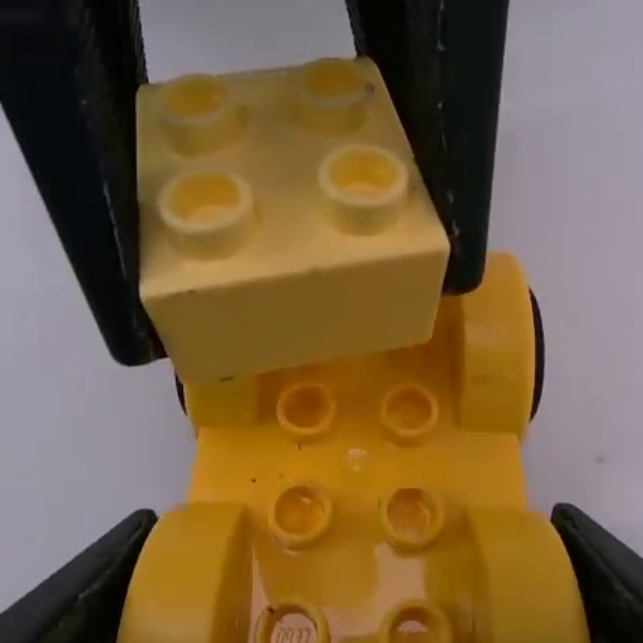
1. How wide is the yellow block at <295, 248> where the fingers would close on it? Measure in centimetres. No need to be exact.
3 centimetres
